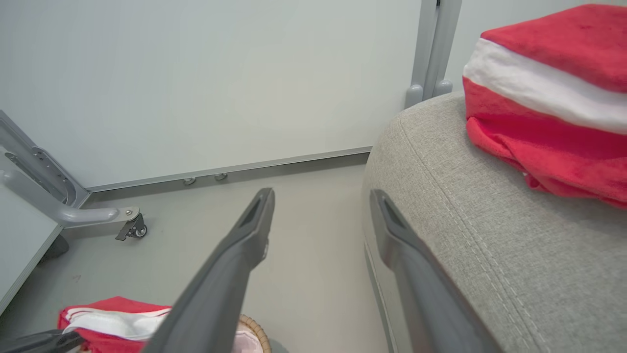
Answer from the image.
<question>Which lies at a shorter distance from the camera: the surface at 149,46 or the seat @ 490,221? Use a full sentence.</question>
<answer>Of the two, the surface at 149,46 and the seat @ 490,221, the one nearest the camera is the seat @ 490,221.</answer>
<question>As seen in the photo, which lies farther from the camera: the white panel wall @ 221,74 or the surface at 517,48? Use a full sentence.</question>
<answer>Of the white panel wall @ 221,74 and the surface at 517,48, the one with the larger depth is the white panel wall @ 221,74.</answer>
<question>How far off is the surface at 163,21 from whoever took this picture (cm)? Use a full sentence.</question>
<answer>Measured from the camera, the surface at 163,21 is 43 centimetres away.</answer>
<question>Say the depth of the surface at 49,158. I need it in cm. Use a full sentence.</question>
<answer>Along the camera's viewing axis, the surface at 49,158 is 60 centimetres out.</answer>
